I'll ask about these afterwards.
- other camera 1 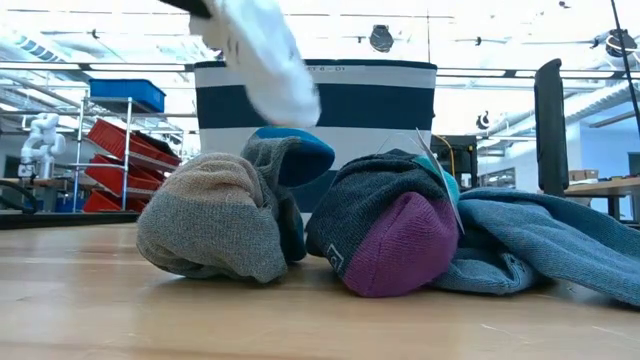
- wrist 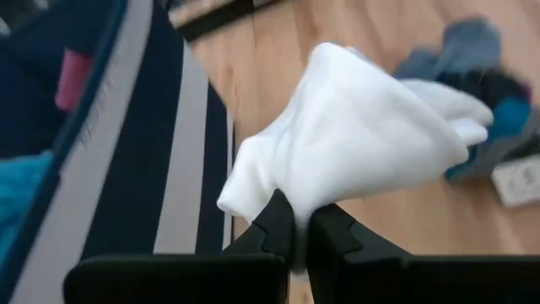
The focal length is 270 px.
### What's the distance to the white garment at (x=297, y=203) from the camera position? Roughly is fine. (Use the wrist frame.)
9 centimeters

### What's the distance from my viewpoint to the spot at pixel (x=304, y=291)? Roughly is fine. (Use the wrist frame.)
31 centimeters

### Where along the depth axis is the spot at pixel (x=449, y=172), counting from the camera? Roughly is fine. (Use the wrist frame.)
30 centimeters

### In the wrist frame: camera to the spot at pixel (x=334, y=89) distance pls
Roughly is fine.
10 centimeters

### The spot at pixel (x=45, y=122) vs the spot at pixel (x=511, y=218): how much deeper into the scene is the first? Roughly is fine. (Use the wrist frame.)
14 centimeters

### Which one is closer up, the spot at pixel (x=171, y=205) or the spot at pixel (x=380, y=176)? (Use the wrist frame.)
the spot at pixel (x=380, y=176)

